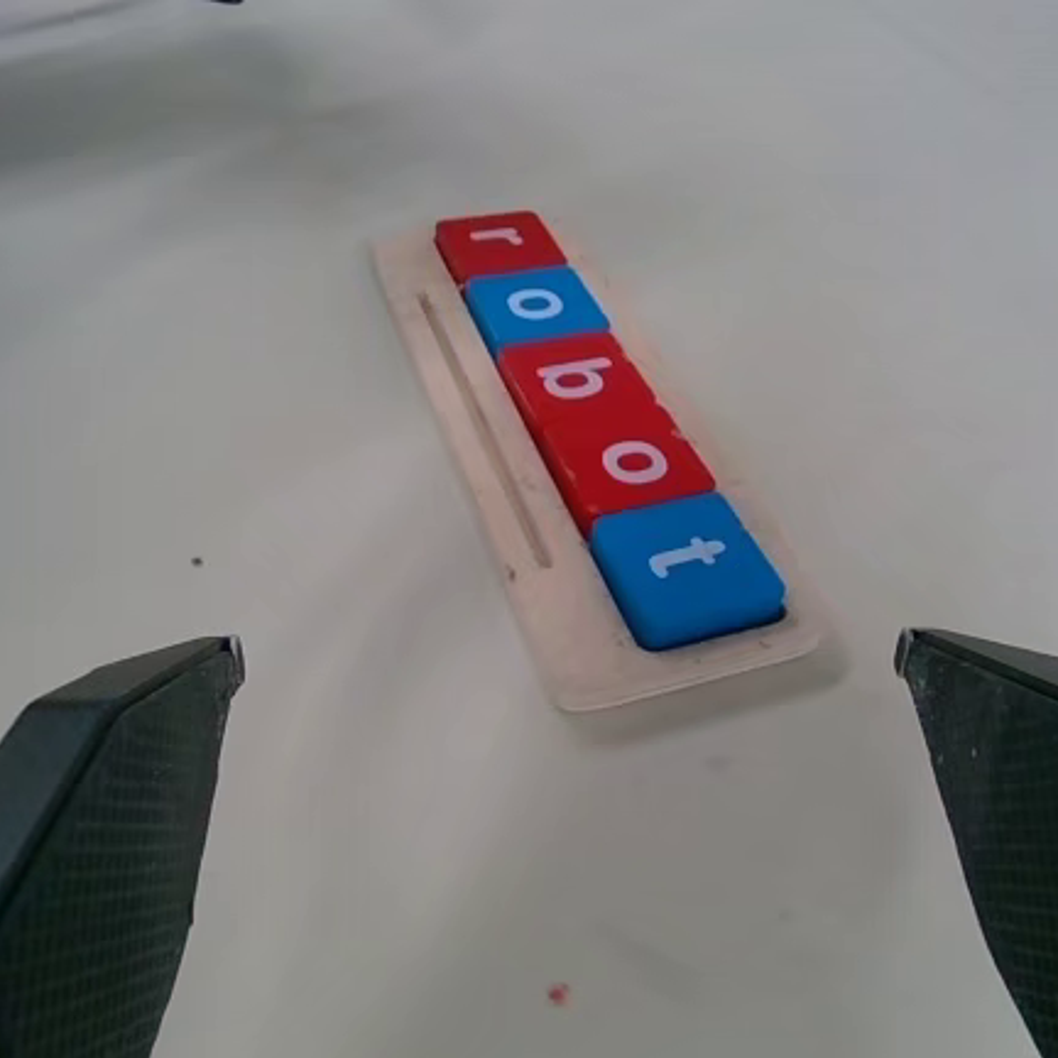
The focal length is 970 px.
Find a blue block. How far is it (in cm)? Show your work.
Position in the image: (686, 574)
Endpoints: (612, 589), (761, 549)
Size in the image = sqrt((761 - 612)**2 + (589 - 549)**2) = 154 px
Actual size ~ 3.3 cm
Distance = focal length * actual size / size in the image = 970 * 3.3 / 154 = 20.8 cm
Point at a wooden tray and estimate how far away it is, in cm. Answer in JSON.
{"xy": [589, 660], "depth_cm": 19.0}
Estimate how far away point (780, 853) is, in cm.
16.5
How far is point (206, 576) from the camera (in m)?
0.204
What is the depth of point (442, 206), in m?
0.295
